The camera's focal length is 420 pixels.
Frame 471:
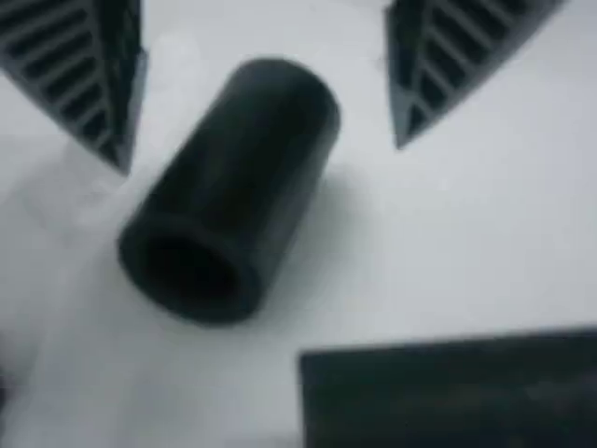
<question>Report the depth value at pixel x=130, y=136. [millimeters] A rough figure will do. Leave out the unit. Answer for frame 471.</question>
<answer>85</answer>
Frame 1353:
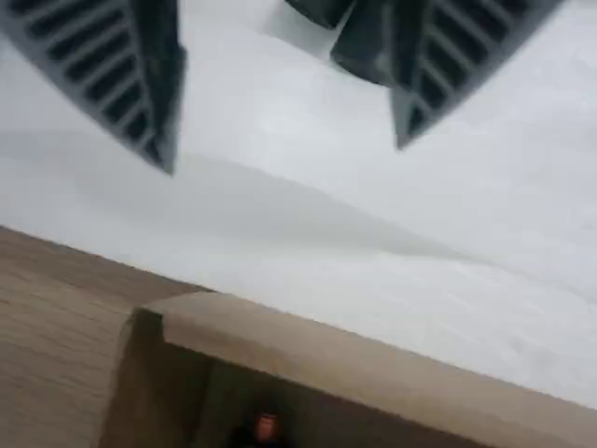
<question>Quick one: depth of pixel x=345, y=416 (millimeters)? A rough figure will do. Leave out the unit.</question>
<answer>226</answer>
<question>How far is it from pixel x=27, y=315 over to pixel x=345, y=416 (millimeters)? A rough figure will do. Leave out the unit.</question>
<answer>191</answer>
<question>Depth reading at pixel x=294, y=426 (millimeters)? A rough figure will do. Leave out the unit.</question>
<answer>229</answer>
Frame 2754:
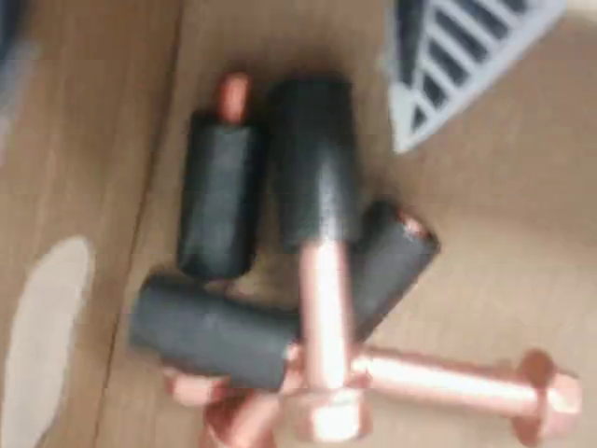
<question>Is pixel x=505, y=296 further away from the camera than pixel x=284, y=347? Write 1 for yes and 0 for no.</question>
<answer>1</answer>
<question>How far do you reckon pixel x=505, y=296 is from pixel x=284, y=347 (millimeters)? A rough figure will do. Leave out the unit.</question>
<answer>82</answer>
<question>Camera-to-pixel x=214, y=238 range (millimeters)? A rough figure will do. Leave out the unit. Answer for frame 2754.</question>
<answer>123</answer>
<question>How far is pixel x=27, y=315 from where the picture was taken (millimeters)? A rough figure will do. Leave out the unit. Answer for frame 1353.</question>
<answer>249</answer>
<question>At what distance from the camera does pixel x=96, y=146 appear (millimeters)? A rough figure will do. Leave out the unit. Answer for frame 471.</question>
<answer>82</answer>
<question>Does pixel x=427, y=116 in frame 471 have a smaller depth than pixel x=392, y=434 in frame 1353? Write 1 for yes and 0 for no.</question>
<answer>1</answer>
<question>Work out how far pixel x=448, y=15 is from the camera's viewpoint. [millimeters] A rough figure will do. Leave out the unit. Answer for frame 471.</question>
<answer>64</answer>
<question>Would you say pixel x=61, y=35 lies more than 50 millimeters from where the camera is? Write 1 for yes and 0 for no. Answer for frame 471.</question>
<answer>1</answer>
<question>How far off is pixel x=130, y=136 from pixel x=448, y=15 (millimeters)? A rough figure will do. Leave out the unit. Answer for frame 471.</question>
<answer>61</answer>
